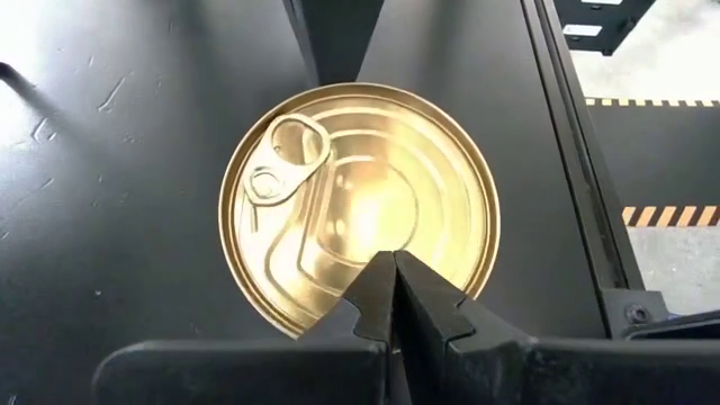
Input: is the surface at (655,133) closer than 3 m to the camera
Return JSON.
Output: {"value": true}
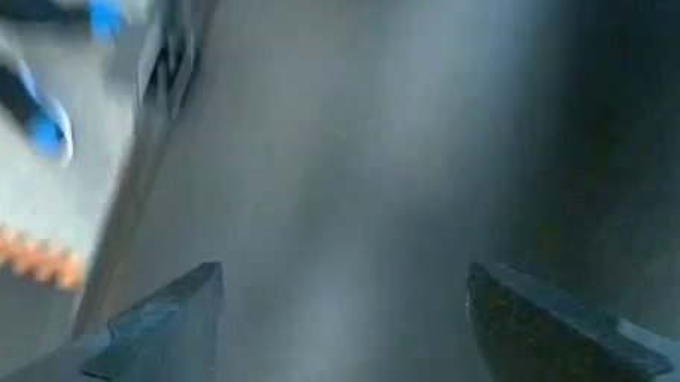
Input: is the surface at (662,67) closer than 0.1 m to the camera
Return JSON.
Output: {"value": false}
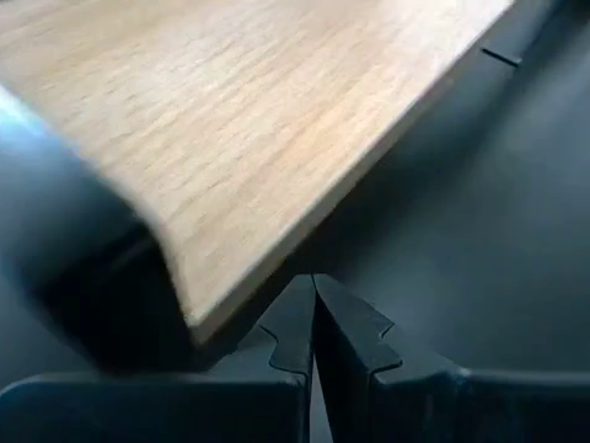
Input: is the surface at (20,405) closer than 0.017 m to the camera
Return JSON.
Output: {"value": false}
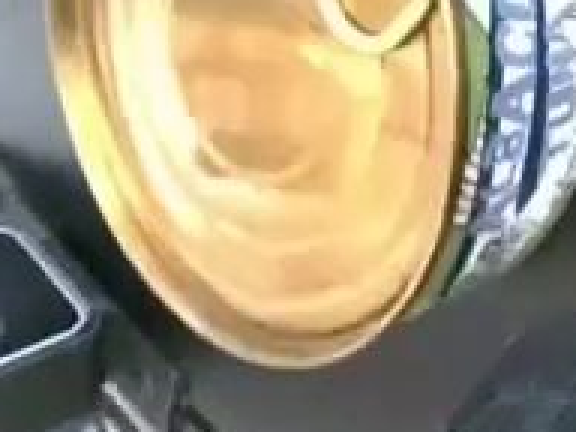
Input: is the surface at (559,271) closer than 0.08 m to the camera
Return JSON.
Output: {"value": false}
